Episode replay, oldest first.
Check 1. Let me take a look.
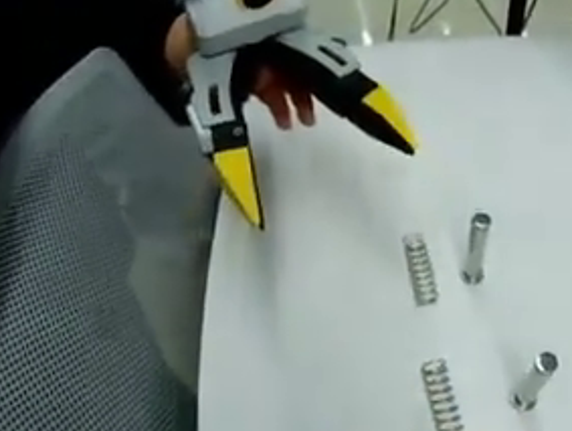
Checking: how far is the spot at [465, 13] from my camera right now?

2315 millimeters.

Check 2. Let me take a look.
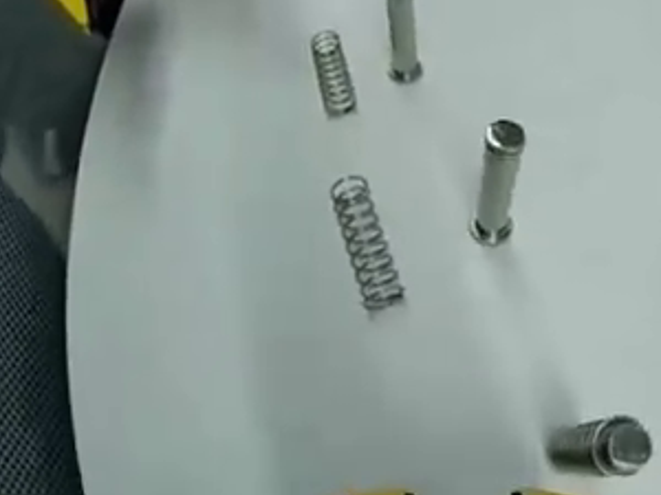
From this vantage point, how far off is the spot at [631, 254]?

155 millimeters.

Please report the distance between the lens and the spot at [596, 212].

167 millimeters.

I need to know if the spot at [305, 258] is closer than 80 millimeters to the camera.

Nope.

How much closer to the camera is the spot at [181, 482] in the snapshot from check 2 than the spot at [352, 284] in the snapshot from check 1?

135 millimeters.

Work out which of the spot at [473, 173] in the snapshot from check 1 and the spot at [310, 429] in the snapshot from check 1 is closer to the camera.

The spot at [310, 429] in the snapshot from check 1.

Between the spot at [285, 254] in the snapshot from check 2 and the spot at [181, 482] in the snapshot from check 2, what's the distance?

101 millimeters.

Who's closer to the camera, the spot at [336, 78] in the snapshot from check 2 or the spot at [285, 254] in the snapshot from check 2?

The spot at [285, 254] in the snapshot from check 2.

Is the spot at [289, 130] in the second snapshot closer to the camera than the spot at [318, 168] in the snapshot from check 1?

Yep.

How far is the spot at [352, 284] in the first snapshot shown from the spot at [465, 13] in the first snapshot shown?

2619 millimeters.

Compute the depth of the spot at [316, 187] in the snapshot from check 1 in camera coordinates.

376 millimeters.

